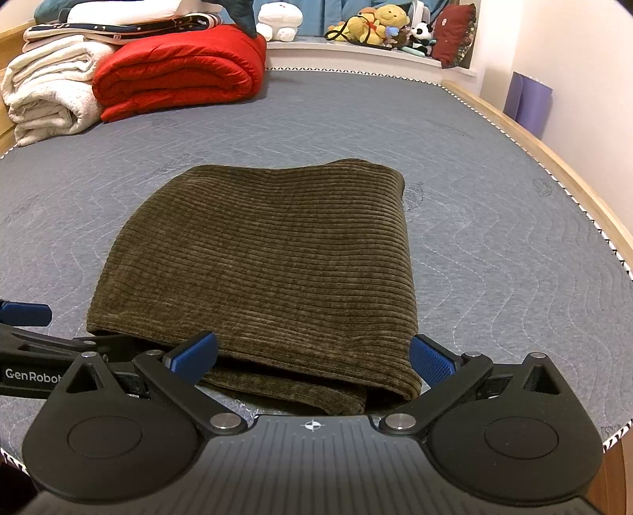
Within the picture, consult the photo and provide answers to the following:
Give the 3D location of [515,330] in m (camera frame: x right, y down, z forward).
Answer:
(0.232, 0.078, 0.281)

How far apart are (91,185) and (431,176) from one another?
0.69 m

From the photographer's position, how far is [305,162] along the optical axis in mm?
513

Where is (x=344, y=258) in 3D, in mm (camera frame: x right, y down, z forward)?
(23, -5, 249)

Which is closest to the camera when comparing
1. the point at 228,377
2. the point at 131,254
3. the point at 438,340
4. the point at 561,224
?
the point at 228,377

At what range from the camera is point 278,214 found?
0.29 meters

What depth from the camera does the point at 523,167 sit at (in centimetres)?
61.1

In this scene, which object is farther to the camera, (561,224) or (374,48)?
(374,48)

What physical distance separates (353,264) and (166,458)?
215mm

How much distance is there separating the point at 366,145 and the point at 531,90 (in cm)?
95.6

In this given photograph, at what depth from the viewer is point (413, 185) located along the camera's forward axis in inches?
18.89

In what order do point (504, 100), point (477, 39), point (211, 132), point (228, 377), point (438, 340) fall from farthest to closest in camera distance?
point (504, 100) → point (477, 39) → point (211, 132) → point (438, 340) → point (228, 377)

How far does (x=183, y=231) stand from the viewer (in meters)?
0.26

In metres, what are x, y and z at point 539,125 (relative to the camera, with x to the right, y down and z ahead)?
(0.975, -0.608, 0.906)

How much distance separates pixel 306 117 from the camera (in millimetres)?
693

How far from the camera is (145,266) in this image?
22.1 cm

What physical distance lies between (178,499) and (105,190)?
0.59m

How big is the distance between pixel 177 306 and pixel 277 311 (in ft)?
0.25

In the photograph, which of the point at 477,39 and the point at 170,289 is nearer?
the point at 170,289

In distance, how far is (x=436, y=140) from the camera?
650 millimetres

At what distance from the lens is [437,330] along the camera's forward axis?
0.28 metres

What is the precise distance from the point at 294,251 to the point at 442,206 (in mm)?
305
